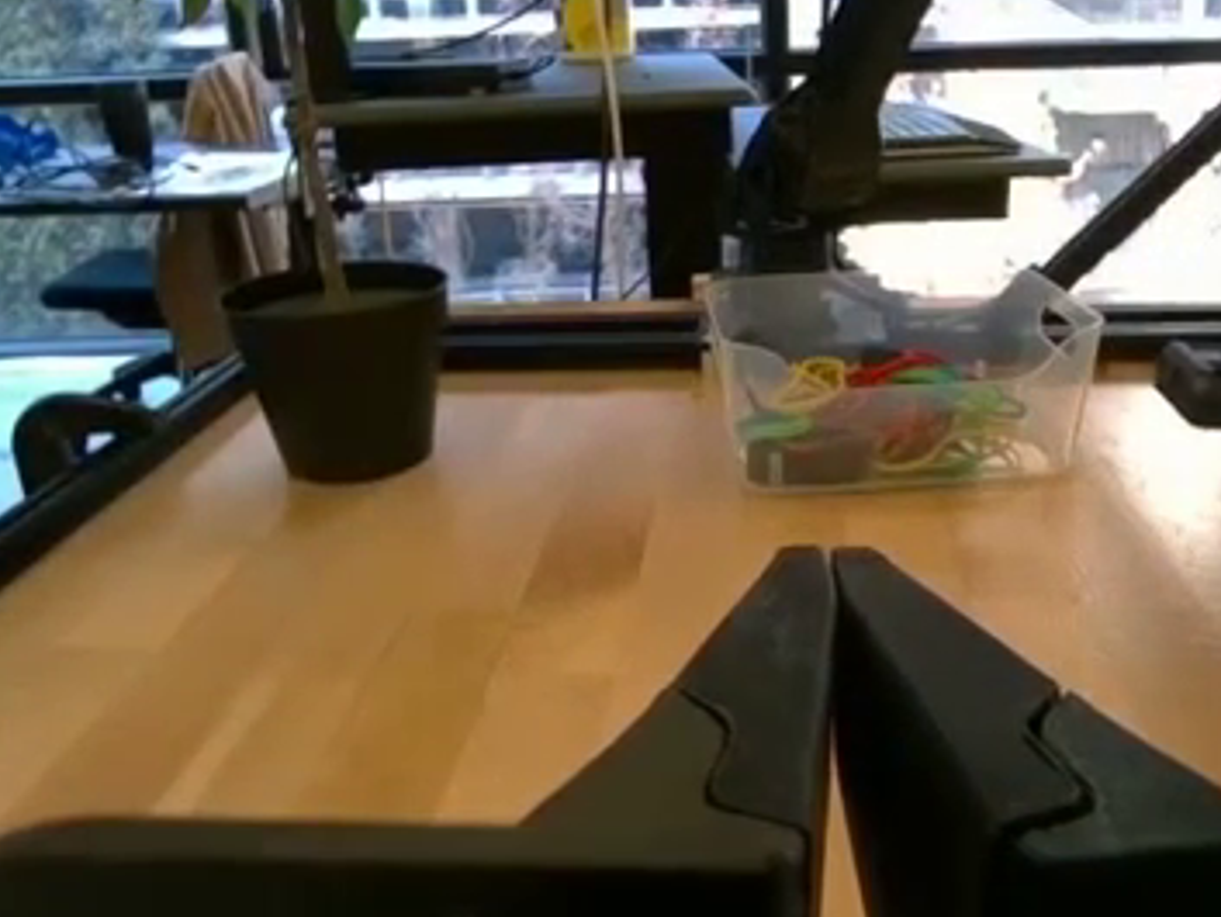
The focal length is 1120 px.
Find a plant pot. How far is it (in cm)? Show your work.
Pixel: (340, 361)
Opposite edges: (247, 373), (437, 373)
Apparent size = 437 - 247 = 190 px
Actual size: about 9.7 cm
Distance = focal length * actual size / apparent size = 1120 * 9.7 / 190 = 57.2 cm
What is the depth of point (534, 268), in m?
3.271
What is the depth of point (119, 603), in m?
0.491
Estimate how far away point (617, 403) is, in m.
0.713
